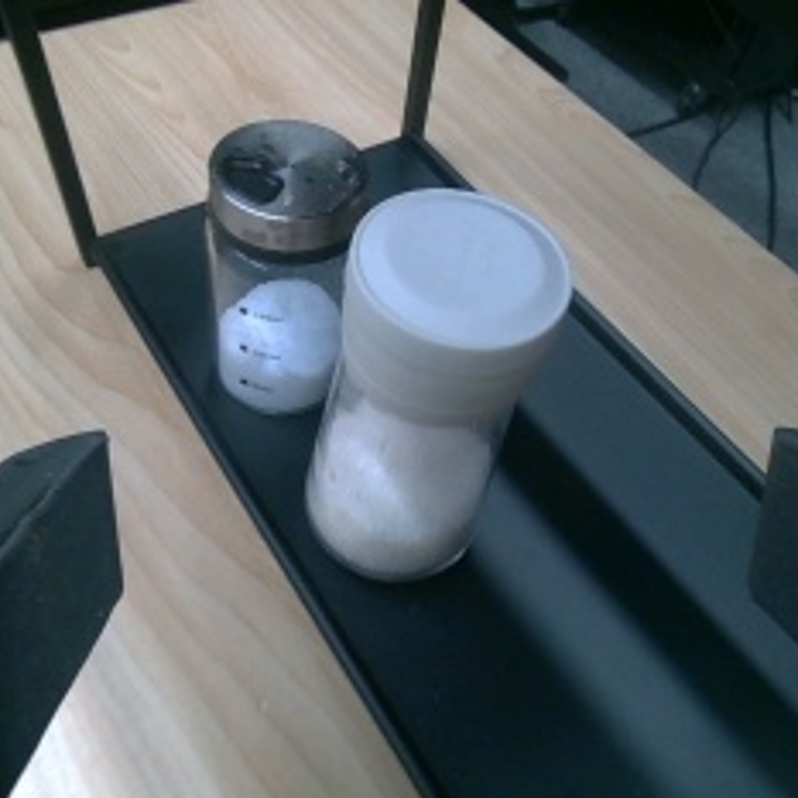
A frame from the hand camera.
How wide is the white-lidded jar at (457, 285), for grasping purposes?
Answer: Roughly 0.049 meters
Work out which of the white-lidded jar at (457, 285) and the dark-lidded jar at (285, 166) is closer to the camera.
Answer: The white-lidded jar
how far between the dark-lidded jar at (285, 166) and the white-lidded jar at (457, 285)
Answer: Roughly 0.100 meters
